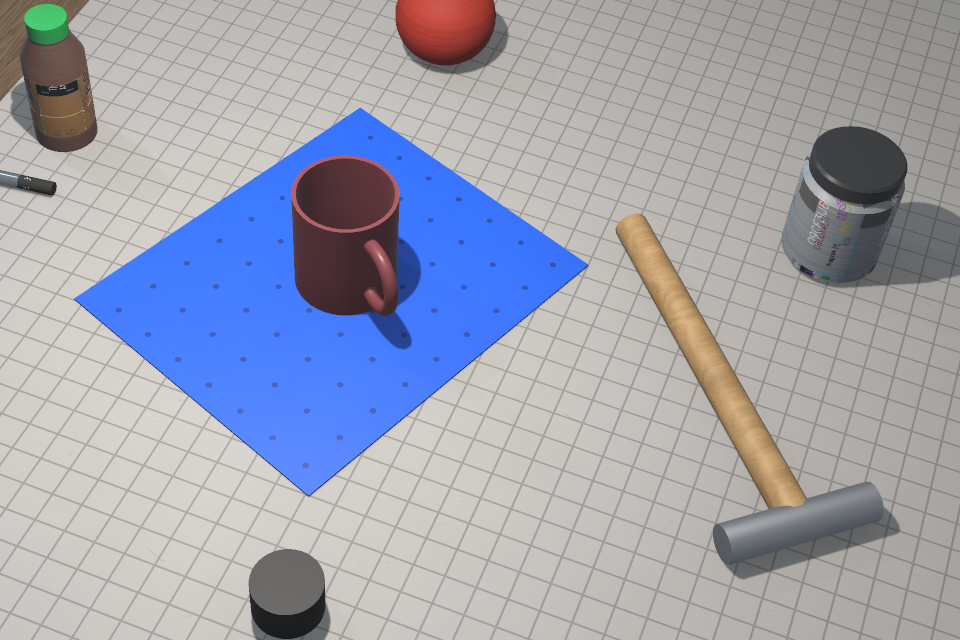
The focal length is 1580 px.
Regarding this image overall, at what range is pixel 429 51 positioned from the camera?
4.173 feet

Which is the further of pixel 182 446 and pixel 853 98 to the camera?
pixel 853 98

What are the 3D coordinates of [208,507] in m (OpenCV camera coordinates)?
(-0.175, 0.121, 1.019)

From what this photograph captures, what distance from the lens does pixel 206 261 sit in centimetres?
115.3

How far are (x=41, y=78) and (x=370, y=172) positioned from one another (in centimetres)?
26.0

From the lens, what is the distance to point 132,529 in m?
1.005

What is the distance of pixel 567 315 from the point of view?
1.143 meters

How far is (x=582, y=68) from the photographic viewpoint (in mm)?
1319

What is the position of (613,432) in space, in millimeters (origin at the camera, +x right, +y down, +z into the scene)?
(91, 77, 1078)

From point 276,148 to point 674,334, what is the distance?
350mm

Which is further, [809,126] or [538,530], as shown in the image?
[809,126]

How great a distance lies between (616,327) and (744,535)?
20.3 centimetres

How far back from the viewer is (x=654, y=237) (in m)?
1.167

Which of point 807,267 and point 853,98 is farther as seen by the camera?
point 853,98

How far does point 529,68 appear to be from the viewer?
4.314 ft

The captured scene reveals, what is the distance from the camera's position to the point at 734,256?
3.909 ft

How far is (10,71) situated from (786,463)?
153.5 centimetres
